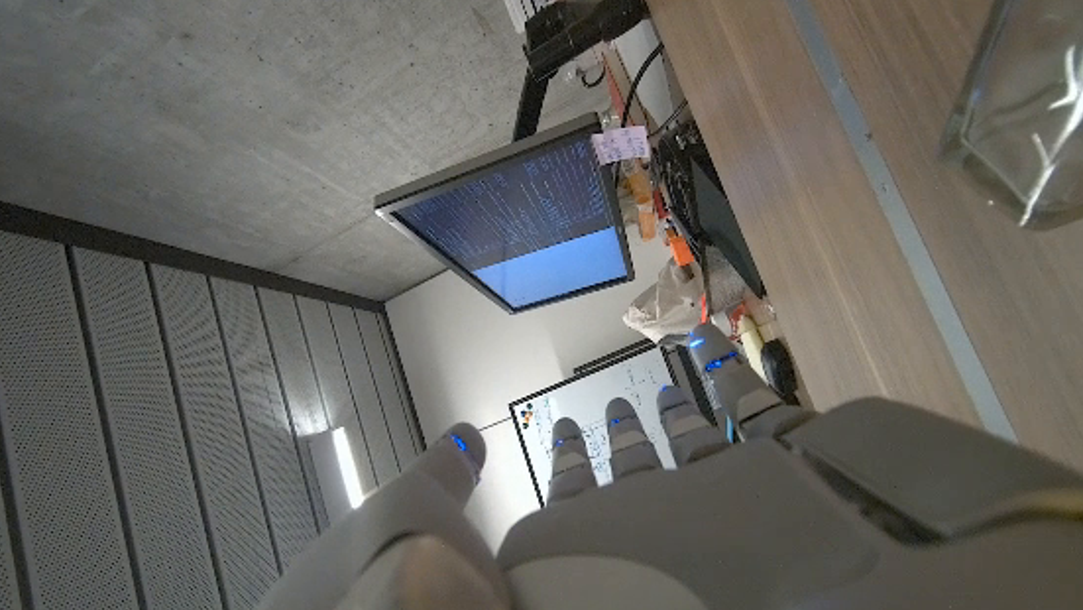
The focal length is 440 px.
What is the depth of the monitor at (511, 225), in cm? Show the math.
Real span: about 35.9 cm
Opposite edges: (430, 249), (617, 195)
Span in the image = sqrt((617 - 430)^2 + (249 - 195)^2) = 195 px
Distance from the camera = focal length * real span / span in the image = 440 * 35.9 / 195 = 81.0 cm
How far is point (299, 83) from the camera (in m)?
1.174
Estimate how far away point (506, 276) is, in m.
1.007
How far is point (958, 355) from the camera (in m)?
0.216
